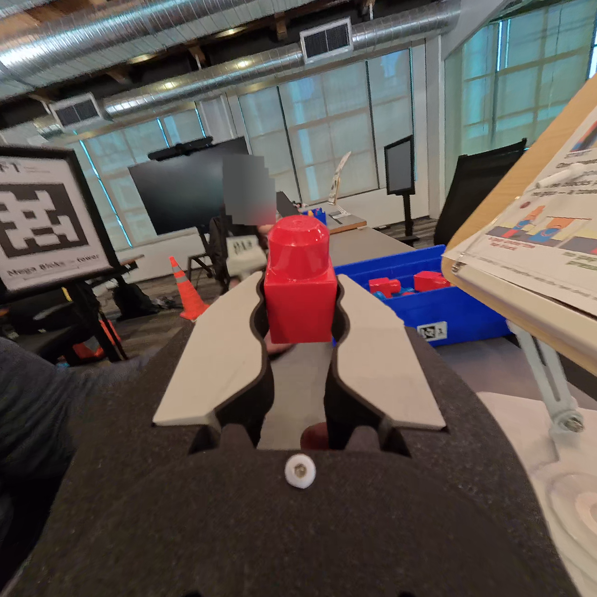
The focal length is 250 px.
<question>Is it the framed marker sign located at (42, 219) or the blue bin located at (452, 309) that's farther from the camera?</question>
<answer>The farther one is the framed marker sign.</answer>
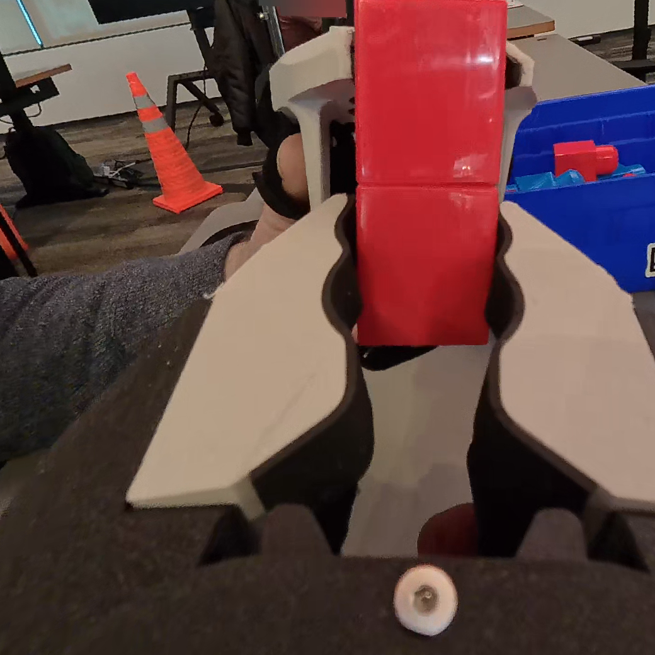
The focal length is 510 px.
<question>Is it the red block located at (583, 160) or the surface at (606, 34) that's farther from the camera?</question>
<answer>The farther one is the surface at (606, 34).</answer>
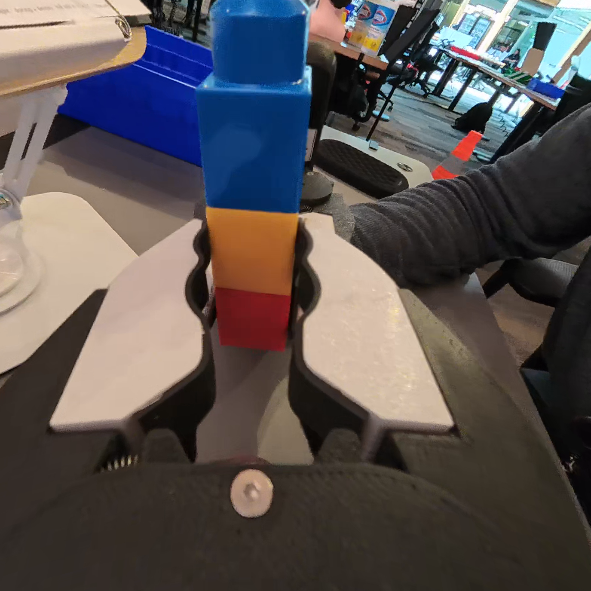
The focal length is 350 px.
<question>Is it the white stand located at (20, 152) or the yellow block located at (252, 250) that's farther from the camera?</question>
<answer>The farther one is the white stand.</answer>
